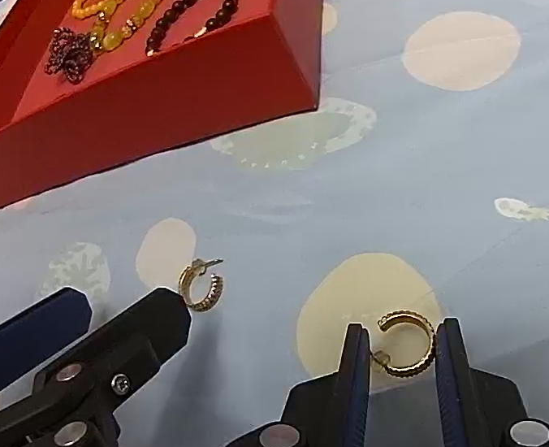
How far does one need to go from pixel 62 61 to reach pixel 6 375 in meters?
0.230

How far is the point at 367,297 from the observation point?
15.2 cm

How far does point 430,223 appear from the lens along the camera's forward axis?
0.154 m

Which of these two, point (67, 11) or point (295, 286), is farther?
point (67, 11)

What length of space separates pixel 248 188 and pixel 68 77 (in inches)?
7.62

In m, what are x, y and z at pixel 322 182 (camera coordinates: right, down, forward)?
(0.017, -0.015, 0.181)

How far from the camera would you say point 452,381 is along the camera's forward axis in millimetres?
92

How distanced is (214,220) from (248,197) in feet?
0.053

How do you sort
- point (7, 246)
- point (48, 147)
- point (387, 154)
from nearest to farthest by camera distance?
1. point (387, 154)
2. point (48, 147)
3. point (7, 246)

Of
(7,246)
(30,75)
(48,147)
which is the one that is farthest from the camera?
(30,75)

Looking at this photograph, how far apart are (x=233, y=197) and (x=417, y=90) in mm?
82

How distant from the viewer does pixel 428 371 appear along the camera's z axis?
0.132m

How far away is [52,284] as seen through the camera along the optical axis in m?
0.221

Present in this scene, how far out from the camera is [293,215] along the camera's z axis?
0.587 ft

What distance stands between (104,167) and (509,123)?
0.604 ft

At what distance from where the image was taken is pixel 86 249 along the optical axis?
221 millimetres

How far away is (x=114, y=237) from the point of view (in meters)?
0.216

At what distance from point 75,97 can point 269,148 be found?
0.281ft

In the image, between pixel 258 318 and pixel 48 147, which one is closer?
pixel 258 318

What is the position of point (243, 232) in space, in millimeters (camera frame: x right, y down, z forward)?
(-12, 3, 185)

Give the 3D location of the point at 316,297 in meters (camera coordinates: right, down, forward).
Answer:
(0.013, 0.023, 0.160)

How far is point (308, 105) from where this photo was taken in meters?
0.197

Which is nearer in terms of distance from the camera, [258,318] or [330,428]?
[330,428]
